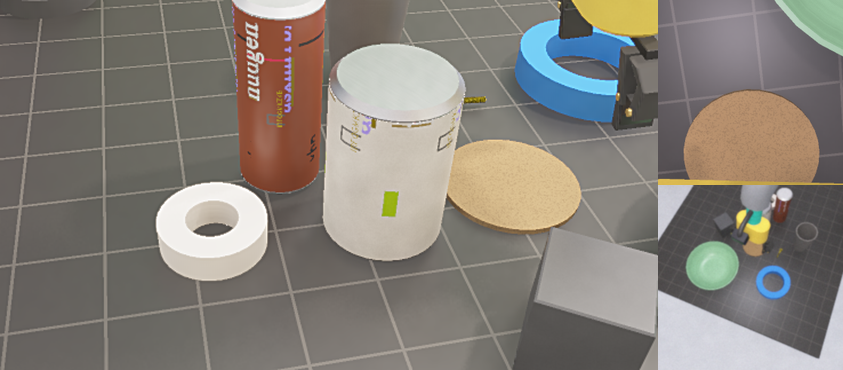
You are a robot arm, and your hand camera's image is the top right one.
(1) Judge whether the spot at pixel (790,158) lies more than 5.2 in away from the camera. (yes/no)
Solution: Yes
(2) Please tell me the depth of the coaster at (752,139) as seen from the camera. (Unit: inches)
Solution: Looks like 8.9 in.
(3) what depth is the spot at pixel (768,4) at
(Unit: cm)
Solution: It's 20.6 cm away.
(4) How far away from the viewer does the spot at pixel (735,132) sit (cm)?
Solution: 22.4 cm, roughly.
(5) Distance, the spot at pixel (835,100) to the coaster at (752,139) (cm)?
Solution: About 6.2 cm.
